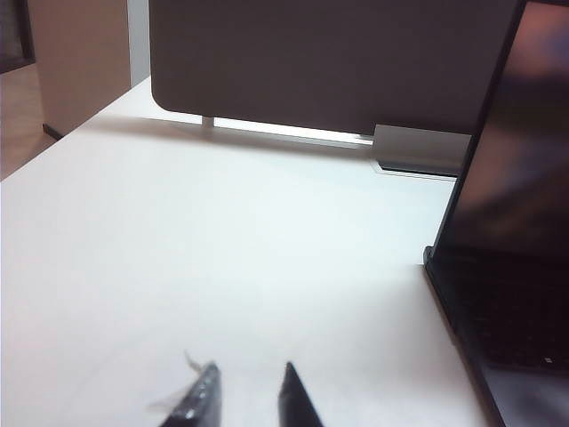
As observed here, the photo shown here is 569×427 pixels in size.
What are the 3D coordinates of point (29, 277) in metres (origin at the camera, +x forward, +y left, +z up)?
(0.342, 0.221, -0.054)

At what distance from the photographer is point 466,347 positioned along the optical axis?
0.32 meters

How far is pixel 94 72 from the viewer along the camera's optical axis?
78.70 inches

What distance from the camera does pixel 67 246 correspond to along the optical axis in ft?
1.27

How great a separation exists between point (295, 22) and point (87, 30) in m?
1.68

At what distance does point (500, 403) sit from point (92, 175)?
50.4 centimetres

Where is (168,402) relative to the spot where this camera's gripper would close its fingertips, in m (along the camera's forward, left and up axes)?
(0.162, 0.069, -0.081)

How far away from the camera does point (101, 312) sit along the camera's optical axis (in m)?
0.32

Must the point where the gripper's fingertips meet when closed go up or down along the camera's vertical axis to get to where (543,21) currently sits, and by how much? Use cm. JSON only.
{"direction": "up", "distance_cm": 18.5}

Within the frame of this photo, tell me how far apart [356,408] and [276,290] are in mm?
129

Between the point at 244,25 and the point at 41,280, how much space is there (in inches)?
19.89

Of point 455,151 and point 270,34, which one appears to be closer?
point 270,34

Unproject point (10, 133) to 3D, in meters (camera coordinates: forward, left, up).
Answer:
(2.552, 1.778, 0.509)

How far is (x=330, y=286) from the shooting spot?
0.39m

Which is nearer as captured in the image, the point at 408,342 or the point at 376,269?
the point at 408,342

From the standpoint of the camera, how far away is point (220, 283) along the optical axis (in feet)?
1.21

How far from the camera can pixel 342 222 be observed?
1.652ft

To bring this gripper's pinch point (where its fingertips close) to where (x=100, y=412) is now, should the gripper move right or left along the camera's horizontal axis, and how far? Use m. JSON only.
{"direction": "left", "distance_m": 0.107}

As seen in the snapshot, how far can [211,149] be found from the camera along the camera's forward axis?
665 mm

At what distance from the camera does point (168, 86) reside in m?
0.71

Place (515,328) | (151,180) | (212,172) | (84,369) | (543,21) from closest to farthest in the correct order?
(84,369) < (543,21) < (515,328) < (151,180) < (212,172)

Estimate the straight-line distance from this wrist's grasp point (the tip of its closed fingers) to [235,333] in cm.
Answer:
23.1

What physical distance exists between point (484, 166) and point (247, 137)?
0.47 meters

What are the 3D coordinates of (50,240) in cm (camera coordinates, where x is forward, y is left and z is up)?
(39.2, 23.4, -2.5)

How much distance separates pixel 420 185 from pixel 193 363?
48.2 cm

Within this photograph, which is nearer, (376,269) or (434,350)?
(434,350)

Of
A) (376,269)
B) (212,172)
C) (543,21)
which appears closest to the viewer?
(543,21)
